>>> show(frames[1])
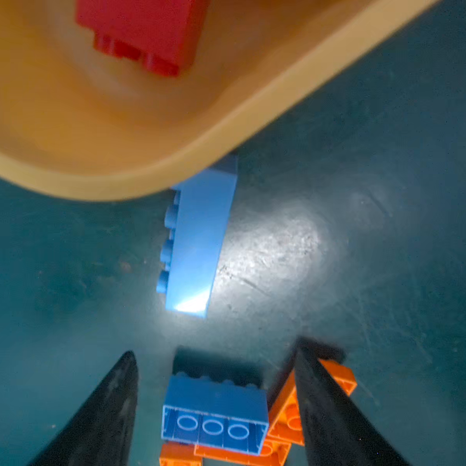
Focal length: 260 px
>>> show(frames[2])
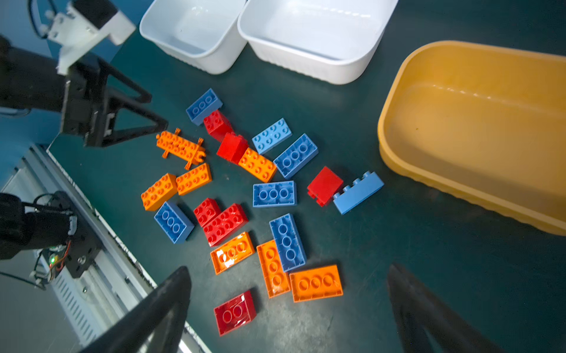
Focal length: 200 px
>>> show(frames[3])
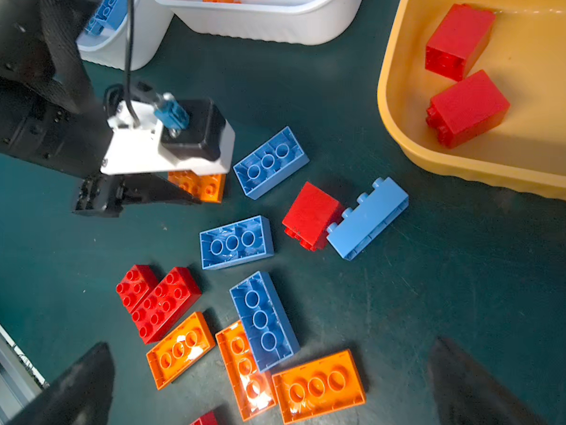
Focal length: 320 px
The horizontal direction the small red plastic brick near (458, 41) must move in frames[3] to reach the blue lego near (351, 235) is left.
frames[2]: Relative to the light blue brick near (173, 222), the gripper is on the right.
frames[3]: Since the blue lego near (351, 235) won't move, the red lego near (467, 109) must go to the left in the image to meet it.
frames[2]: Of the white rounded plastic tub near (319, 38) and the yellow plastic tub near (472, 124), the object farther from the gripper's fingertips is the white rounded plastic tub.
